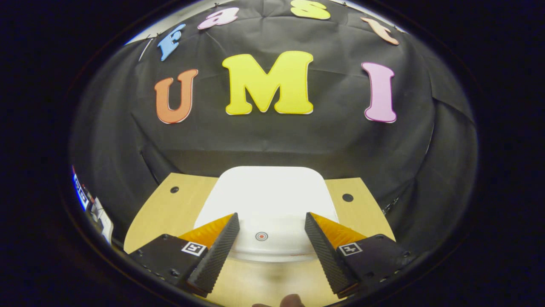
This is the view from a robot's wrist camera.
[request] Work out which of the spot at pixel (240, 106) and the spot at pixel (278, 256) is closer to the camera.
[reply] The spot at pixel (278, 256).
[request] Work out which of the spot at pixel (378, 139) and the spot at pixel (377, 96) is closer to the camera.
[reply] The spot at pixel (377, 96).
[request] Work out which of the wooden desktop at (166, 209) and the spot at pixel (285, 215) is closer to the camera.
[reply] The spot at pixel (285, 215).
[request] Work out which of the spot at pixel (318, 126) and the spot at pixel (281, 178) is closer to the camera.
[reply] The spot at pixel (281, 178).
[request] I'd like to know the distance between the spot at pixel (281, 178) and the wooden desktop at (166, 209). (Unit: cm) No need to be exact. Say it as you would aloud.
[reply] Fifty-eight centimetres.
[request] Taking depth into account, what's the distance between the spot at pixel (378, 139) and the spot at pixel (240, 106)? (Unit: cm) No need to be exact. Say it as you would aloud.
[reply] Sixty-two centimetres.
